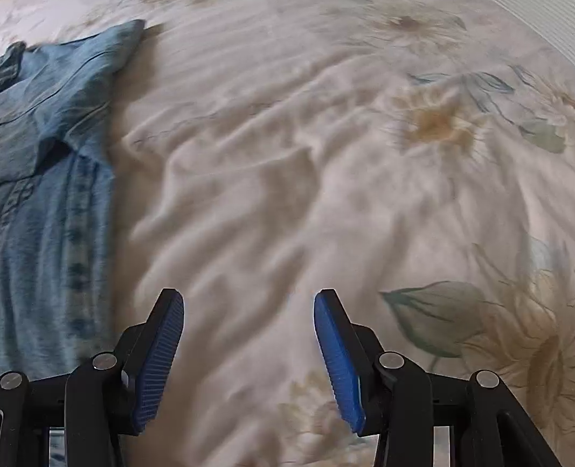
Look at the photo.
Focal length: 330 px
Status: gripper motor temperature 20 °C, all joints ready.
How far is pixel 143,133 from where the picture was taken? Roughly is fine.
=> 9 inches.
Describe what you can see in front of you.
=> A wrinkled cream fabric with a floral pattern of leaves and sprigs fills most of the view. A blue denim garment with small printed motifs lies on it at the left. The dark fingers of your gripper, with blue pads, reach in from the bottom edge.
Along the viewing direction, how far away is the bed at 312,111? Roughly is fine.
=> About 9 inches.
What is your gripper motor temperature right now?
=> My gripper motor temperature is 20 °C.
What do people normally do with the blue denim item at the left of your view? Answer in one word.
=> Wear
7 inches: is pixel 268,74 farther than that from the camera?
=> yes
